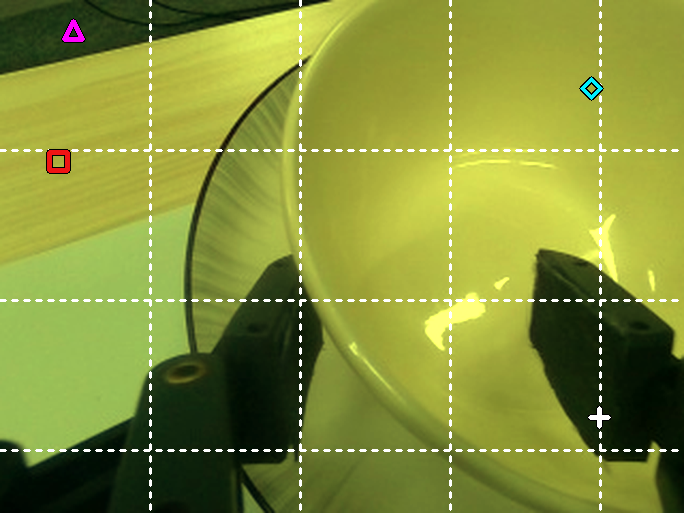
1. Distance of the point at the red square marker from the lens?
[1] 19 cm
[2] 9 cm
1
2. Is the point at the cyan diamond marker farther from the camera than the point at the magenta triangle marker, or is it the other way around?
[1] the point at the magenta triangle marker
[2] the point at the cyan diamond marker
1
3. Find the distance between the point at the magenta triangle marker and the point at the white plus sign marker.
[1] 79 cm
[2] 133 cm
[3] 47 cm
2
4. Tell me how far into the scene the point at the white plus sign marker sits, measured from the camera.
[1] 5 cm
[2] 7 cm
2
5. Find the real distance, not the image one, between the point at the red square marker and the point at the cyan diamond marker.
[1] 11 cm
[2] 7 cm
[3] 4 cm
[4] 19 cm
4
